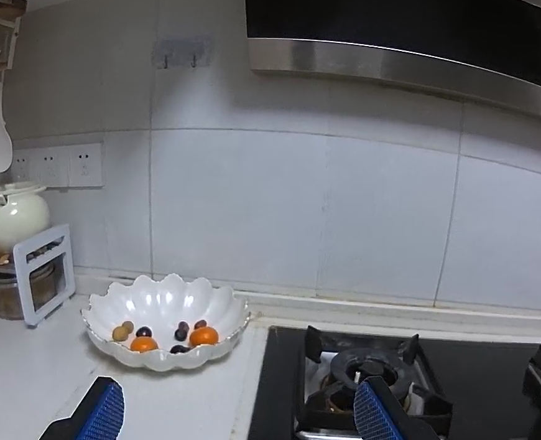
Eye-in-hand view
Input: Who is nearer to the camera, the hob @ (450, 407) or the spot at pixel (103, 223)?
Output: the hob @ (450, 407)
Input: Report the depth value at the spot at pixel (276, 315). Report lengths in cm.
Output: 74.9 centimetres
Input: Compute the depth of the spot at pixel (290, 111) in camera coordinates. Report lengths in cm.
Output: 68.1 centimetres
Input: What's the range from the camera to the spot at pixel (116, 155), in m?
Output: 0.724 metres
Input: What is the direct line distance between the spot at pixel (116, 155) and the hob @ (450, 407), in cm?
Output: 72.3 centimetres
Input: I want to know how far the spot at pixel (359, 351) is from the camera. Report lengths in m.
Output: 0.543 metres
